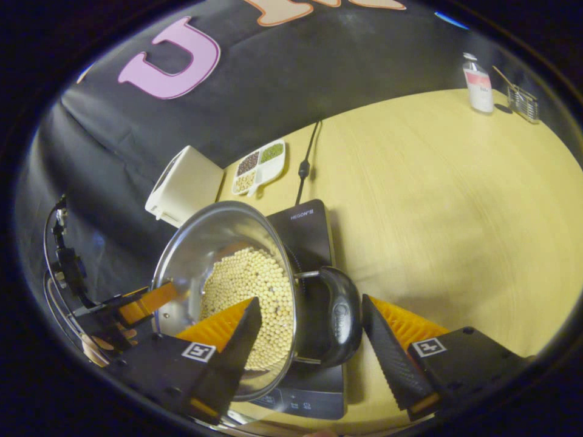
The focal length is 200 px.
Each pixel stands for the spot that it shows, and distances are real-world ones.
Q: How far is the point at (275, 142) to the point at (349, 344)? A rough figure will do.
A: ~51 cm.
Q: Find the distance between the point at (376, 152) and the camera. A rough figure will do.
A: ~32 cm.
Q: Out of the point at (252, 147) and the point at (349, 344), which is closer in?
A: The point at (349, 344).
